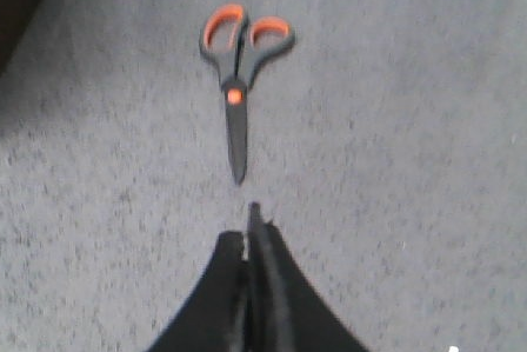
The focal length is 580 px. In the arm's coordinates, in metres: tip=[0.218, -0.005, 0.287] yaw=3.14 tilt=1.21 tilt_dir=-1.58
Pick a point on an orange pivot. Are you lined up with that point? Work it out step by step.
Orange pivot: at (235, 95)
Going straight down, the gripper lands: below the image
Error right in the image ≈ -0.006 m
Error up in the image ≈ 0.261 m
Image right, in the arm's axes = (cos(yaw), sin(yaw)) = (cos(3.14), sin(3.14)) = (-1.000, 0.002)
Image up, in the arm's axes = (-sin(yaw), cos(yaw)) = (-0.002, -1.000)
Move = error right × image right + error up × image up = -0.006 × (-1.000, 0.002) + 0.261 × (-0.002, -1.000) = (0.005, -0.261) m
New position = tip + move = (0.218, -0.005) + (0.005, -0.261) = (0.223, -0.266) m
Length of the move = √(0.005² + (-0.261)²) = 0.261 m
Lined up (within 0.02 m)? 0.261 ≥ 0.02, so no
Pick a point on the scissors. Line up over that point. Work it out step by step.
Scissors: at (238, 60)
Going straight down, the gripper lands: below the image
Error right in the image ≈ -0.004 m
Error up in the image ≈ 0.306 m
Image right, in the arm's axes = (cos(yaw), sin(yaw)) = (cos(3.14), sin(3.14)) = (-1.000, 0.002)
Image up, in the arm's axes = (-sin(yaw), cos(yaw)) = (-0.002, -1.000)
Move = error right × image right + error up × image up = -0.004 × (-1.000, 0.002) + 0.306 × (-0.002, -1.000) = (0.003, -0.306) m
New position = tip + move = (0.218, -0.005) + (0.003, -0.306) = (0.221, -0.311) m
Length of the move = √(0.003² + (-0.306)²) = 0.306 m
Lined up before moving (within 0.02 m)? 0.306 ≥ 0.02, so no
